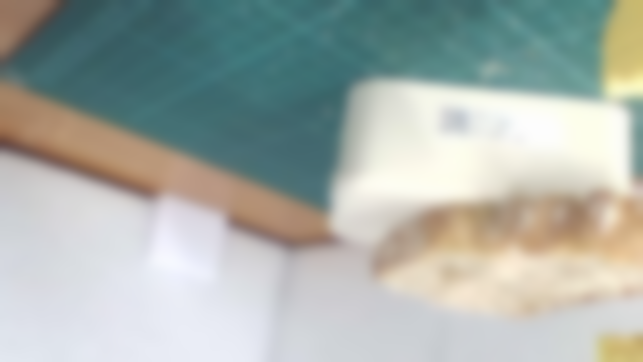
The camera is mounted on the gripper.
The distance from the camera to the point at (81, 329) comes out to 54.6 cm.
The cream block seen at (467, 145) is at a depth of 33.5 cm.
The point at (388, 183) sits 33.0 cm from the camera.
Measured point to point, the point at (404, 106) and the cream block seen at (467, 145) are 3.8 cm apart.
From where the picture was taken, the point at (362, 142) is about 33.9 cm away.
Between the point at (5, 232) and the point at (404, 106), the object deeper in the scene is the point at (5, 232).
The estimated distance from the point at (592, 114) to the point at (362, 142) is 11.7 cm.
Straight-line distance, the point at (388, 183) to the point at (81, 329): 35.8 cm.
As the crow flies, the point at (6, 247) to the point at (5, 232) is 1.3 cm.
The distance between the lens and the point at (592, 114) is 34.1 cm.
